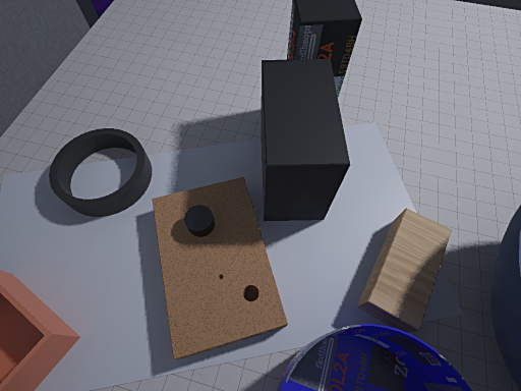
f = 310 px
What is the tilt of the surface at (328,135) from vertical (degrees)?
90
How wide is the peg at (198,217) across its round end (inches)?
1.0
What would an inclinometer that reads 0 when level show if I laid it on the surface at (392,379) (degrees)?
0
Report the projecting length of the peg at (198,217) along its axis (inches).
0.6
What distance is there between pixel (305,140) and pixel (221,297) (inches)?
5.5
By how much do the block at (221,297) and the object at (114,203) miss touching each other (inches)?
0.9
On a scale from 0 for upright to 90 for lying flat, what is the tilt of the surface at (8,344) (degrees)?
90
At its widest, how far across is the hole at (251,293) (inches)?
0.5
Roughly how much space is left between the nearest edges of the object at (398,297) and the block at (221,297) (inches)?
2.5
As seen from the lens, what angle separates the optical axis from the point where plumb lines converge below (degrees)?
27
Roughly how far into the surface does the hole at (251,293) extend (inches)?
0.7
